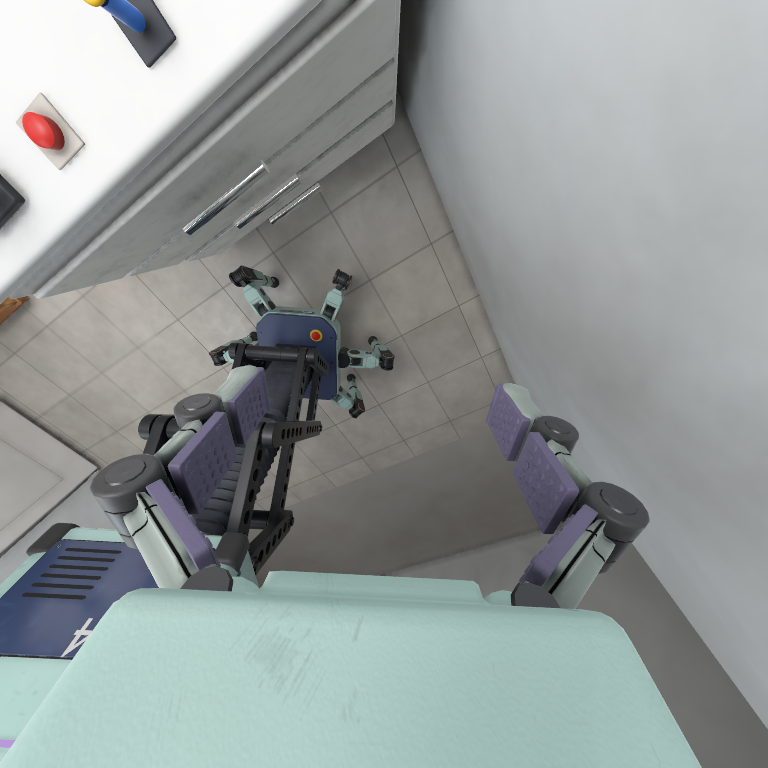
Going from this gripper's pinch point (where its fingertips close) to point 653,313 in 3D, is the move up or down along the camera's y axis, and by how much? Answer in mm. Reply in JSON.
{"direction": "up", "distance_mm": 78}

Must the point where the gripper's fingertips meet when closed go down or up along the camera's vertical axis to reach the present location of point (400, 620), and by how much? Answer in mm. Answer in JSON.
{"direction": "down", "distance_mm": 29}

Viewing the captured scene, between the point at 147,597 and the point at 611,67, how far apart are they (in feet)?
1.27

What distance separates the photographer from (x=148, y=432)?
1.847 feet

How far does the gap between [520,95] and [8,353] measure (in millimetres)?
2426

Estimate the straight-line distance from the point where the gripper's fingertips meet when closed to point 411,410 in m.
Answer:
1.53

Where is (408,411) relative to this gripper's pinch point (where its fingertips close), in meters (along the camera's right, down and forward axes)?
(0.141, 0.151, 1.522)

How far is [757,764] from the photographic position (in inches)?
45.34

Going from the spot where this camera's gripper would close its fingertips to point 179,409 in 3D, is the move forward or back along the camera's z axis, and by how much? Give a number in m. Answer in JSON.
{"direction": "back", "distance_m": 0.039}

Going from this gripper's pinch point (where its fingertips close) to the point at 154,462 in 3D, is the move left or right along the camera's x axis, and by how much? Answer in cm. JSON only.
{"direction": "left", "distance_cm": 6.1}

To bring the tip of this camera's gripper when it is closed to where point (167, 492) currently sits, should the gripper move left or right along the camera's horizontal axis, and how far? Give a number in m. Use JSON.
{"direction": "left", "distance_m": 0.053}

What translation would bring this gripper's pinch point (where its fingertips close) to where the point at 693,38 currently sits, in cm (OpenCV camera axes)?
(17.9, -20.2, 2.7)

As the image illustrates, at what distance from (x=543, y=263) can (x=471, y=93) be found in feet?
0.96

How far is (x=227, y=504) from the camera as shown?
0.56 metres

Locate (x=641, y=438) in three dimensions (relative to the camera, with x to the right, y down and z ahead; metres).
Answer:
(0.401, 0.085, 0.456)

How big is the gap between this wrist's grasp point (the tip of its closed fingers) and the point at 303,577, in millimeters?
95

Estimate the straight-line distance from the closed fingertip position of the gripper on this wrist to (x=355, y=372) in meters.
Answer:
1.41

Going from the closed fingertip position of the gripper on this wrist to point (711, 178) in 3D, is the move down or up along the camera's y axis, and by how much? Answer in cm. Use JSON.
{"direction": "up", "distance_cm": 14.0}

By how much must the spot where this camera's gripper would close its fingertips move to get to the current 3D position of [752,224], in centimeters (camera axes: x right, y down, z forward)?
(23.1, -10.4, 4.2)

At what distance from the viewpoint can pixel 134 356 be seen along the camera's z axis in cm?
151.6
